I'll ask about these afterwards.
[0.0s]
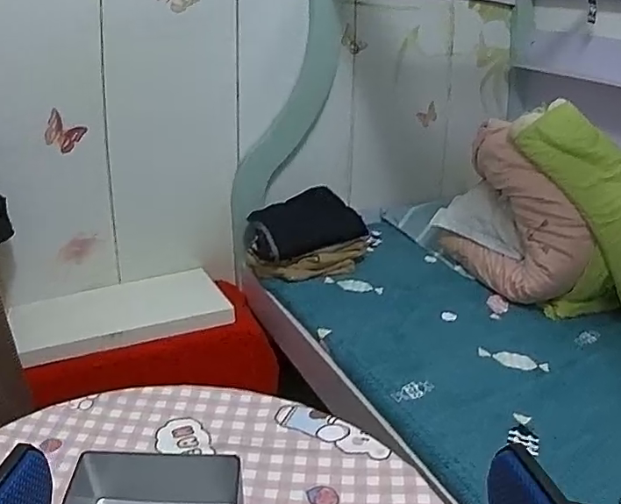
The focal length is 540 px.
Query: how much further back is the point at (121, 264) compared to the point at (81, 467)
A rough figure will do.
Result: 1.2 meters
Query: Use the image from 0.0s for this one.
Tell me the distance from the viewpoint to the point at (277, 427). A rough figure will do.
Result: 0.6 meters
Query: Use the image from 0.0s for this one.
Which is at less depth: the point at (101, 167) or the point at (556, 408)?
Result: the point at (556, 408)
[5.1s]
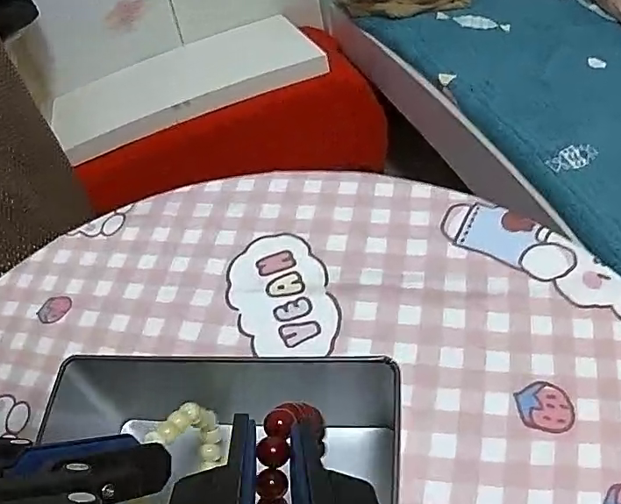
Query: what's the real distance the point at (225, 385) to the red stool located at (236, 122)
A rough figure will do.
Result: 1.0 meters
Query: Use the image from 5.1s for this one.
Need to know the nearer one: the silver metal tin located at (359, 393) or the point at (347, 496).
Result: the point at (347, 496)
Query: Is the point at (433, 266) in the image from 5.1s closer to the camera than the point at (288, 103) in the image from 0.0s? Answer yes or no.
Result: yes
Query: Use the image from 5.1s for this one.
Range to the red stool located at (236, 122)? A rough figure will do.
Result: 1.1 meters
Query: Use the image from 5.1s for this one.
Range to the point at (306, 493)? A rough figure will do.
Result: 0.1 meters
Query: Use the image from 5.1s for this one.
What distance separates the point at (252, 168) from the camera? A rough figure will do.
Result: 1.2 meters
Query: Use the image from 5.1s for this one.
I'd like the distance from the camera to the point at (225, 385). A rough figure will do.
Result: 0.2 meters
